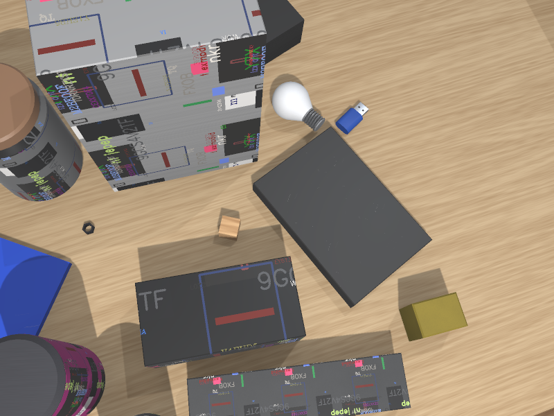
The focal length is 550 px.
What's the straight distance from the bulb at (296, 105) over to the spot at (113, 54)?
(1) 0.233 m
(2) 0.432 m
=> (1) 0.233 m
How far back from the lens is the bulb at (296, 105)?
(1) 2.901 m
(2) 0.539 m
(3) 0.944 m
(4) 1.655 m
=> (2) 0.539 m
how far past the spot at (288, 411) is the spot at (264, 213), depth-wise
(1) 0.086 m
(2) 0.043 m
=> (1) 0.086 m
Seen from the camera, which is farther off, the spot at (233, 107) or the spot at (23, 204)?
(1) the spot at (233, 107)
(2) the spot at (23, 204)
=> (2) the spot at (23, 204)
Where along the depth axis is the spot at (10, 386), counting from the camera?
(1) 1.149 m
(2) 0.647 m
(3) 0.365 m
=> (3) 0.365 m
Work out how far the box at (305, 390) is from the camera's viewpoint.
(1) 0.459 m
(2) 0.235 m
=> (1) 0.459 m
